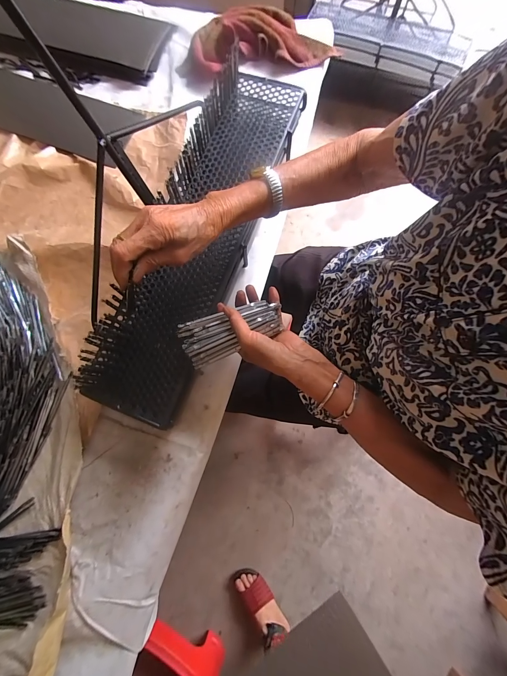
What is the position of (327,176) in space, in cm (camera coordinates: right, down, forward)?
(9.5, -21.4, 35.7)

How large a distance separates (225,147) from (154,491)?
59.1 cm

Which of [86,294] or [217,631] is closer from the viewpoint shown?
[86,294]

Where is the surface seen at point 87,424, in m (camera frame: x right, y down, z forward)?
(-0.290, 0.148, 0.463)

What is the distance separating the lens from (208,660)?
33.14 inches

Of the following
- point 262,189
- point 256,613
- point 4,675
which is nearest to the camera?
point 262,189

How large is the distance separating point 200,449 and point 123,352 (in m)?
0.20

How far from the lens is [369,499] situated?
1.00 m

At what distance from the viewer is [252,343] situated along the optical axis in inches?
13.63

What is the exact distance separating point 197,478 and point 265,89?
685mm

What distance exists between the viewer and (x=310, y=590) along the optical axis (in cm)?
94.0

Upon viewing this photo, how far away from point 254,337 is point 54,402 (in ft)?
1.29

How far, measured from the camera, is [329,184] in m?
0.37

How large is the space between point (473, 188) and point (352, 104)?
1.36 m

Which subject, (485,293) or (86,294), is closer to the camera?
(485,293)

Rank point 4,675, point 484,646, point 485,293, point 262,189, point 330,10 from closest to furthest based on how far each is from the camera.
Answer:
point 485,293 < point 262,189 < point 4,675 < point 484,646 < point 330,10

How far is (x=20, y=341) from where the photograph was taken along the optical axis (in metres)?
0.47

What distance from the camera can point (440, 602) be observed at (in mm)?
971

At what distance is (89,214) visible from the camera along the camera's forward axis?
53.9 centimetres

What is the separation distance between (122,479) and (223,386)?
9.06 inches

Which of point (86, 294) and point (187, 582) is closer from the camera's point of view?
point (86, 294)

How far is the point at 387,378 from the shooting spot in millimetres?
307

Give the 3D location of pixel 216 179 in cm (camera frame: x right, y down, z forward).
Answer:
(-6.5, -27.2, 45.4)
